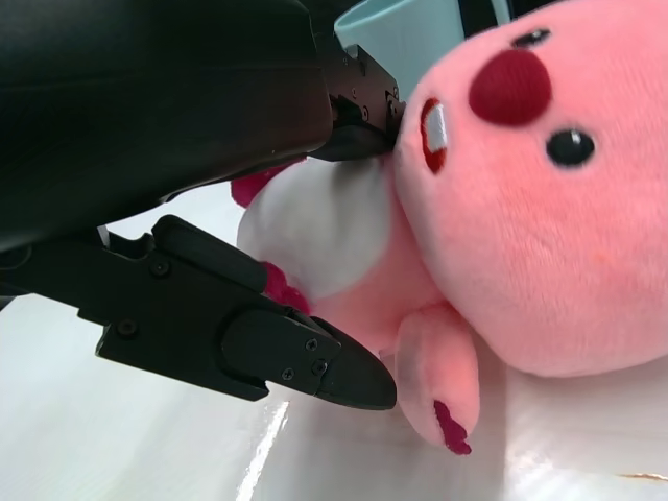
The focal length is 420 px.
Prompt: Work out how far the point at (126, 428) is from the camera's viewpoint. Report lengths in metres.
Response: Around 0.21 m.

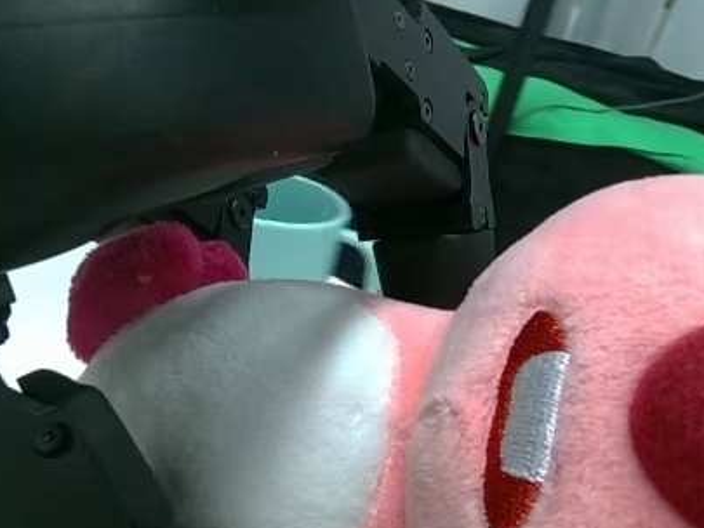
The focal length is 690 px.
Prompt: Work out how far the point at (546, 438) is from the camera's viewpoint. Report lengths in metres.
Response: Around 0.08 m.

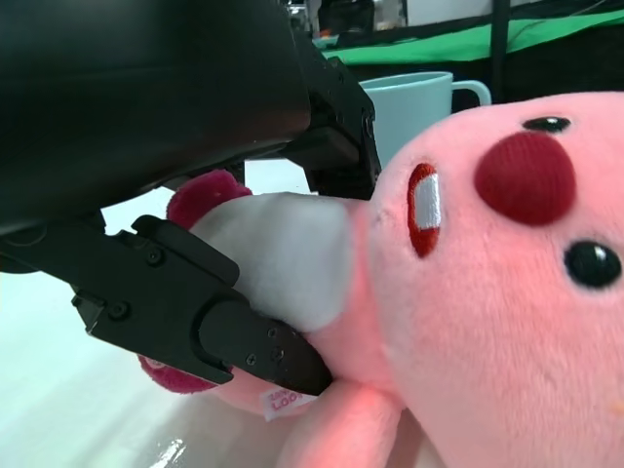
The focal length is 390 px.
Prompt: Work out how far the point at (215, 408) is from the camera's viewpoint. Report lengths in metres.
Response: Around 0.16 m.

